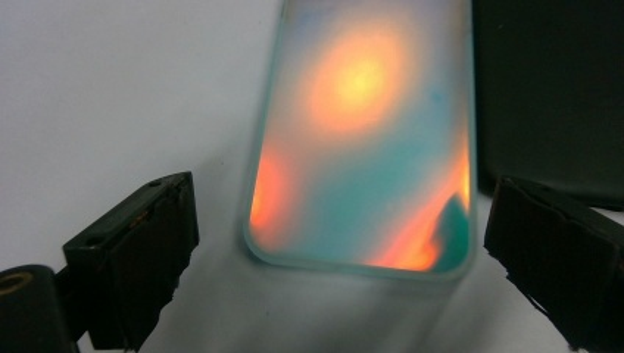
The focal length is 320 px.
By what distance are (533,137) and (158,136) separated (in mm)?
136

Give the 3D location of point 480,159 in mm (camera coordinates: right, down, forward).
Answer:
(57, -6, 108)

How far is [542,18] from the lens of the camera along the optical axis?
0.393ft

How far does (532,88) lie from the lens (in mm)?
112

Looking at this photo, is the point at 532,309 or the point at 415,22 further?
the point at 415,22

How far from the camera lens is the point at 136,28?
0.141 metres

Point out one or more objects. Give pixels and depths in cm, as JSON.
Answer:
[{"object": "case", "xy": [364, 138], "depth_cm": 12.0}]

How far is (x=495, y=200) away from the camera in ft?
0.273

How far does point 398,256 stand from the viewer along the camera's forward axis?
0.107 metres

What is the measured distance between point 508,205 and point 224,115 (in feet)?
0.330

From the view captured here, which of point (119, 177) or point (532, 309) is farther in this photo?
point (119, 177)

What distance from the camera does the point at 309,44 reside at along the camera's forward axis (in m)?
0.134

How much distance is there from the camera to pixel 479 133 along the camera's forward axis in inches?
4.35

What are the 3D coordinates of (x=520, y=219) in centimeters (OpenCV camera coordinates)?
(5.0, 1.0, 7.6)

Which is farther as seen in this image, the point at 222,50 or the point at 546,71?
the point at 222,50

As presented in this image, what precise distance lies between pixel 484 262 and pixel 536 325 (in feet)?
0.076

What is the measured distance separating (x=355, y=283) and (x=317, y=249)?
0.017m

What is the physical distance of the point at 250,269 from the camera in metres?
0.108
